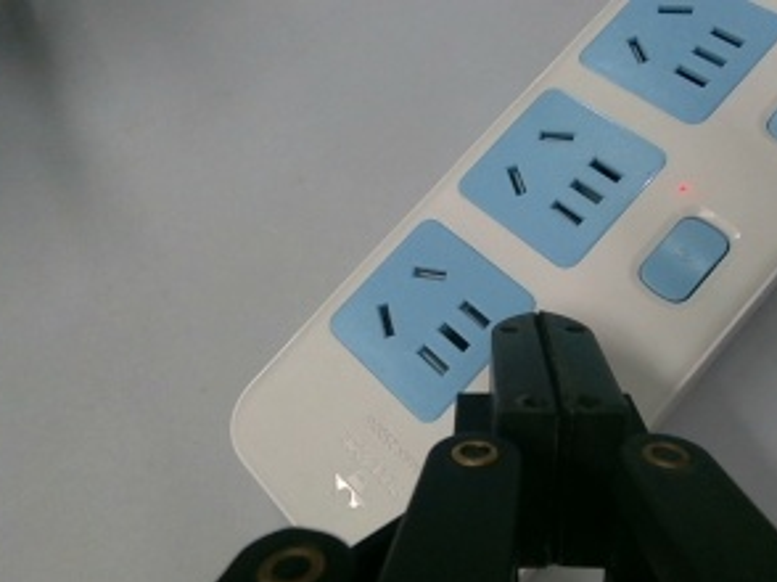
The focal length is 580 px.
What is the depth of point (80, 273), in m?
0.19
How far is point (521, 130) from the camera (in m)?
0.13
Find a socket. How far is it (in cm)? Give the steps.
Location: (432, 321)
Opposite edges: (376, 375), (484, 259)
Size in the image = sqrt((484 - 376)^2 + (375 - 259)^2) = 158 px
True size ≈ 3.3 cm
Depth = focal length * true size / size in the image = 580 * 3.3 / 158 = 12.1 cm
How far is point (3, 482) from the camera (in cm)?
16.8
